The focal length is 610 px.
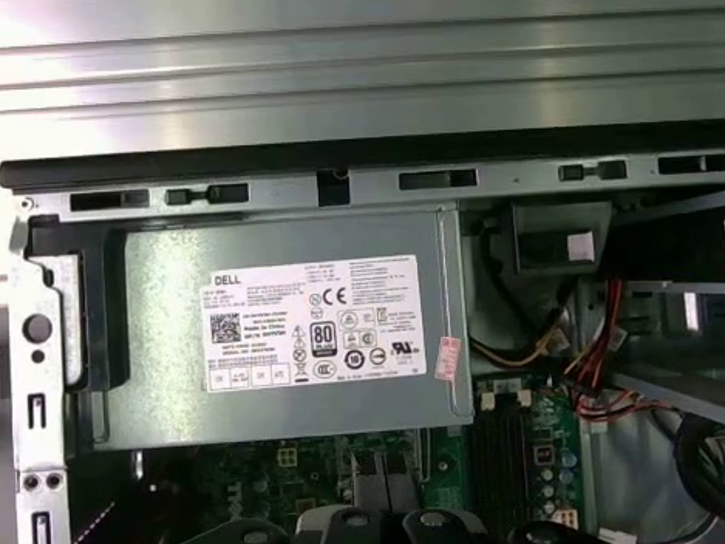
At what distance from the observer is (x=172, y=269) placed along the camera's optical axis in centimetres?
21.3

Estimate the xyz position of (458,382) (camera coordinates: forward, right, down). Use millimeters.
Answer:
(219, 34, 39)

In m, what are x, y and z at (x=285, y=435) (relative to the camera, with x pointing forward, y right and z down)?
(0.216, -0.027, 0.057)

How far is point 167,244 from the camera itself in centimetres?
21.3

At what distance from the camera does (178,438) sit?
0.21 m

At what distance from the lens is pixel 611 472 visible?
377mm

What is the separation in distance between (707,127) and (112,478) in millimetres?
267

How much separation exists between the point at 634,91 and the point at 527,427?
8.72 inches

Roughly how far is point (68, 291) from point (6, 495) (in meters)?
0.23

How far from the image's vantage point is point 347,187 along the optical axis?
0.21m

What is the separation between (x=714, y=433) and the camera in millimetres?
314

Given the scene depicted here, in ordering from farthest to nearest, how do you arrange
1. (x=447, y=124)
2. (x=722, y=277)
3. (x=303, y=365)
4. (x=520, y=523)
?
(x=447, y=124), (x=520, y=523), (x=722, y=277), (x=303, y=365)

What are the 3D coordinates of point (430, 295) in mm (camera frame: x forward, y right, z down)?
(219, 24, 8)

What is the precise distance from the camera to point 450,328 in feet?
0.72

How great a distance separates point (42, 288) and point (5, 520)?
0.24 metres

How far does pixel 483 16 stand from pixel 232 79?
0.538 feet

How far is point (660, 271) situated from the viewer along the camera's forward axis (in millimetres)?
294

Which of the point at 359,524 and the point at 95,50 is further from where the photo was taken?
the point at 95,50

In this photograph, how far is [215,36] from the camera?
0.37 metres

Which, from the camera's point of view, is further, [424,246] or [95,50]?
[95,50]

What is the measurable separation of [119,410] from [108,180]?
0.08 m

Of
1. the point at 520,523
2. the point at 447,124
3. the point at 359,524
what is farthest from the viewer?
the point at 447,124

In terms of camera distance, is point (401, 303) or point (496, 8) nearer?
point (401, 303)
